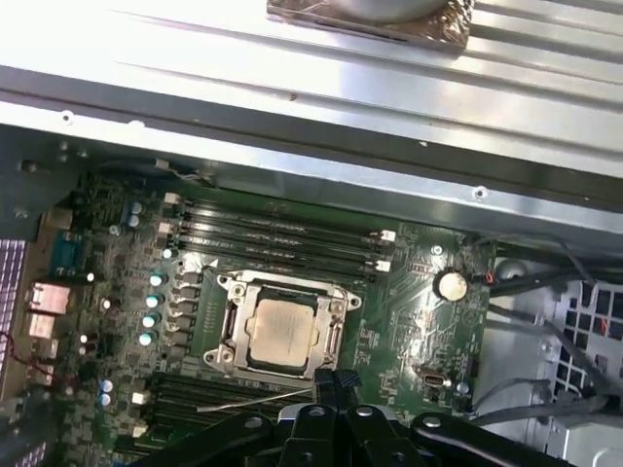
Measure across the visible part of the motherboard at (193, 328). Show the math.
Real size ≈ 30.6 cm
Edge pixels: (31, 317), (479, 349)
Size in pixels = √((479 - 31)² + (349 - 317)²) = 449 px
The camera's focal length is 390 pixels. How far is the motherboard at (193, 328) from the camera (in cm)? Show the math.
Depth = focal length × real size / size in pixels = 390 × 30.6 / 449 = 26.6 cm
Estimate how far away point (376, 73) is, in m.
0.306
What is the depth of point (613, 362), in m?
0.240
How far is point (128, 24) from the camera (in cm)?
29.8
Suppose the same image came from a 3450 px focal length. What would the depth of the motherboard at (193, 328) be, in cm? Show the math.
Depth = focal length × real size / size in pixels = 3450 × 30.6 / 449 = 235.1 cm
